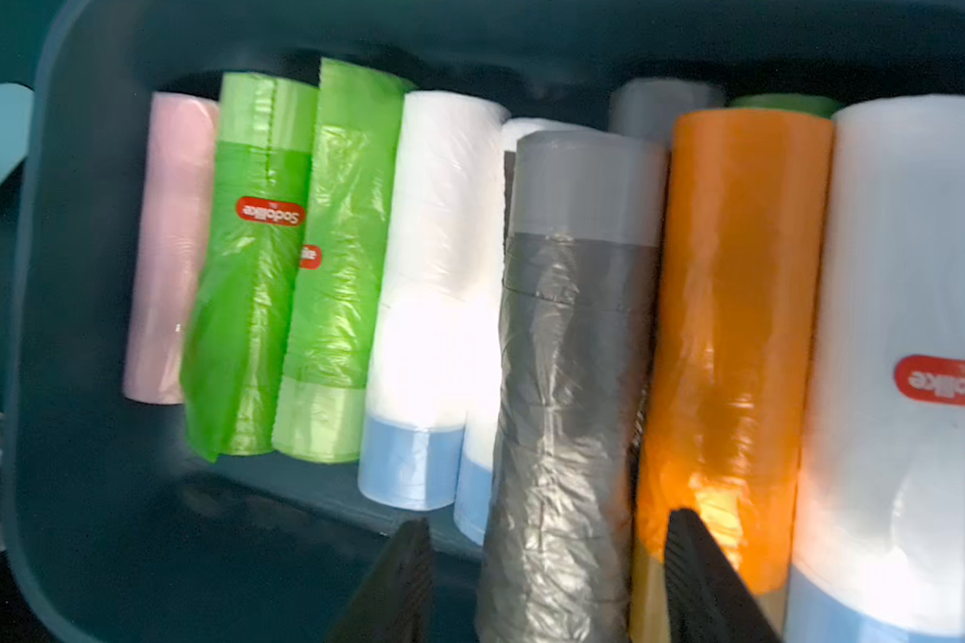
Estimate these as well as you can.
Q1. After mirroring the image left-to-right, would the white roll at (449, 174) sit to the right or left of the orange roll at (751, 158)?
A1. right

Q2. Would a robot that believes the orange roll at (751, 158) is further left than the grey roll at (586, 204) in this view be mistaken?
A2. yes

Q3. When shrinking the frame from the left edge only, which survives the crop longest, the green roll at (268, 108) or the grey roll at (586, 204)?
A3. the grey roll

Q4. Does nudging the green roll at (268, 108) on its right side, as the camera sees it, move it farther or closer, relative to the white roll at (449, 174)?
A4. farther

